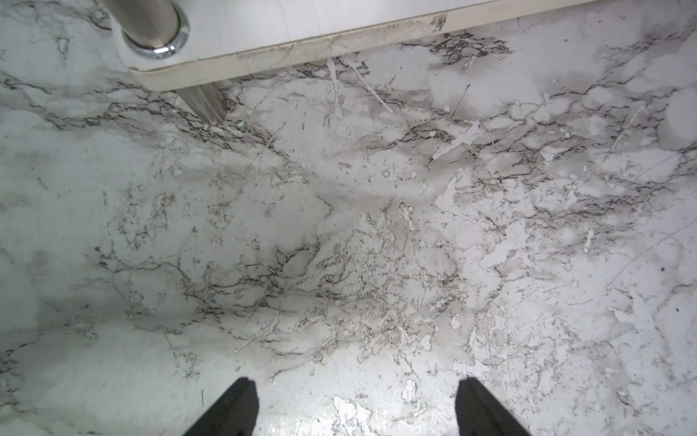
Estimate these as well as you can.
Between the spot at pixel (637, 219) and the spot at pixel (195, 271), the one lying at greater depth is the spot at pixel (637, 219).
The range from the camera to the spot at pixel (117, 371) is 17 cm.
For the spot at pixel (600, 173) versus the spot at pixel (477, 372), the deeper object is the spot at pixel (600, 173).
